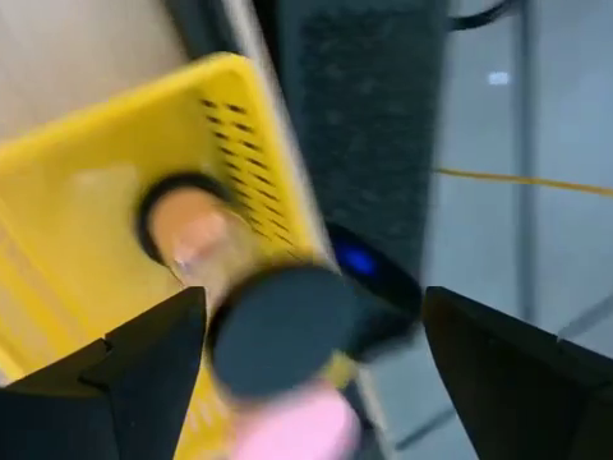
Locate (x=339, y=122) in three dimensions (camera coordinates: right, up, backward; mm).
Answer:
(34, 117, -455)

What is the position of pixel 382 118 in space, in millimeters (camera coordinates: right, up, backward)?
(85, 127, -478)

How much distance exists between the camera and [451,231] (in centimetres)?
152.5

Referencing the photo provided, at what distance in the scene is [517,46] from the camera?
129.7cm

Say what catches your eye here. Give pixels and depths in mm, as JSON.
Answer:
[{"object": "pink roll", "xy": [300, 427], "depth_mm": 140}]

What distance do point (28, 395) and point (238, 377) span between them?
3.29 inches

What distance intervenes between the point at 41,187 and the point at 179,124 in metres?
0.062

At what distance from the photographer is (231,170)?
7.23 inches

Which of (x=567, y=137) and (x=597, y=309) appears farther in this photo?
(x=597, y=309)

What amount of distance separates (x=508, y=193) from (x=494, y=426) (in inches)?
65.36

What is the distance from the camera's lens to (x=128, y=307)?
200 millimetres

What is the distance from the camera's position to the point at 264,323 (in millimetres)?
116

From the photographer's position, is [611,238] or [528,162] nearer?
[528,162]

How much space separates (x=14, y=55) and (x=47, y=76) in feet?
0.039

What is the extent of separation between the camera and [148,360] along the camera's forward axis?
6.8 cm

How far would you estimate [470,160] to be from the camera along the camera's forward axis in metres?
1.413

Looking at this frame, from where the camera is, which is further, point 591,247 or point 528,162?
point 591,247

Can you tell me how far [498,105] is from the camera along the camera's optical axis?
1368mm
